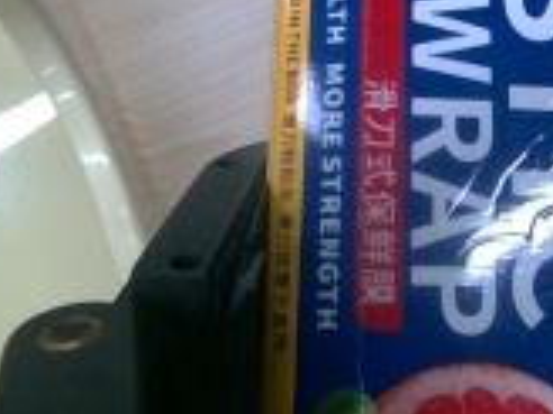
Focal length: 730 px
Query: I want the depth gap: how far behind the point at [436, 196] is the point at [119, 247] in inches?
Result: approx. 5.2in
Query: I want the depth gap: how far behind the point at [406, 318] is the point at [204, 1] in inches?
Result: approx. 10.7in
Query: I want the depth gap: how far behind the point at [311, 368] is the point at [8, 75] in inches?
Result: approx. 10.7in
Query: How far into the scene is the point at [92, 371], counting from the camera in inches?
Result: approx. 2.6in
Query: Quick check: how far is the point at [204, 1] from the point at [436, 196] in inches?
Result: approx. 11.5in
Query: How far would I have to move to get from the point at [119, 247] to the point at [311, 368] in a straight line in inches?
Result: approx. 5.6in
Query: Find the distance between the point at [406, 318] and the point at [92, 371]. Measure in inches.
Result: approx. 1.4in
